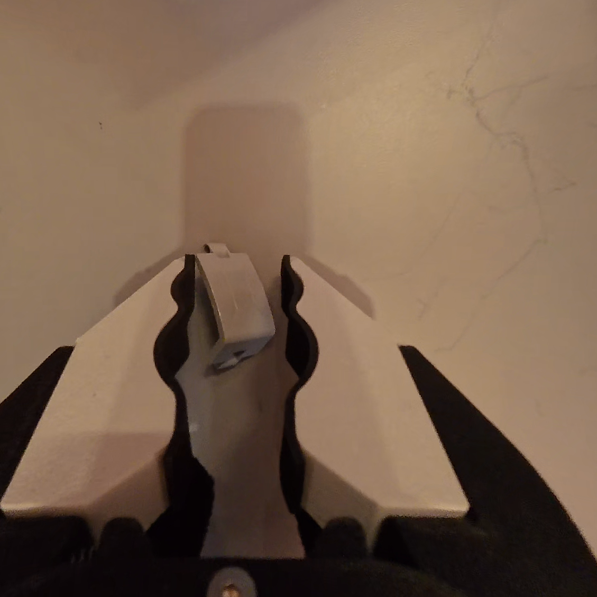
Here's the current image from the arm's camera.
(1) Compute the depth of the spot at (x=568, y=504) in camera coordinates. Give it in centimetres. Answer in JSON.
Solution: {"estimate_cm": 16.9}
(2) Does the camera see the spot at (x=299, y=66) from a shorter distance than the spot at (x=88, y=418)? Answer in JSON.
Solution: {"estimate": false}
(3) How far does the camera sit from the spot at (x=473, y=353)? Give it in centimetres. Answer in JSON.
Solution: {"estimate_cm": 16.8}
